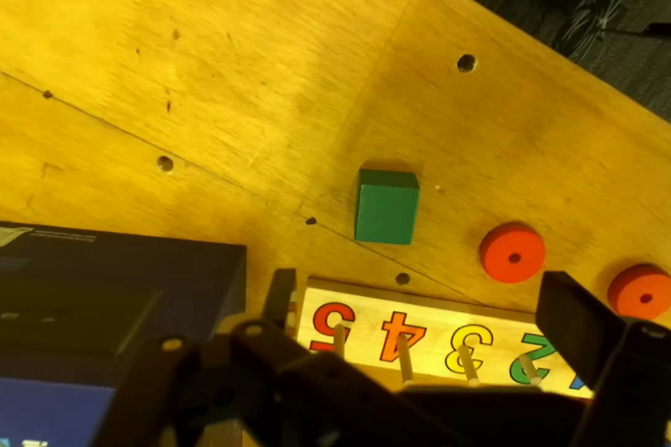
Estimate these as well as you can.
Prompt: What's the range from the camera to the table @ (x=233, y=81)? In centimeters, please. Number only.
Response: 24.0

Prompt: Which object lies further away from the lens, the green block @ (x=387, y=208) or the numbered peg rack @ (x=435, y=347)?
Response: numbered peg rack

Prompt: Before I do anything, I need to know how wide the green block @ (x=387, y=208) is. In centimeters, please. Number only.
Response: 3.2

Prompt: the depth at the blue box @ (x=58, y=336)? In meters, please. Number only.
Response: 0.193

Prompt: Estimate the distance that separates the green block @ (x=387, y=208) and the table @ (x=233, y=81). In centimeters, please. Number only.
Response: 10.5

